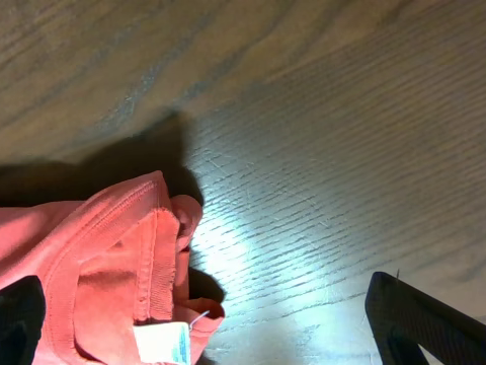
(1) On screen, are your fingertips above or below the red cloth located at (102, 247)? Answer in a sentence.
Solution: The fingertips appear below the red cloth located at (102, 247) in the shot.
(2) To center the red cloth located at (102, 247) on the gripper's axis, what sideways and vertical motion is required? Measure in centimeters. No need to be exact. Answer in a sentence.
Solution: The gripper should go 6 centimeters to the left and 4 centimeters down.
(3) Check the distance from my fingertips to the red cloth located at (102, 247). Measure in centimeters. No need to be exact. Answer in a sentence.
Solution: The Euclidean distance from the gripper fingertips to the red cloth located at (102, 247) is 11 centimeters.
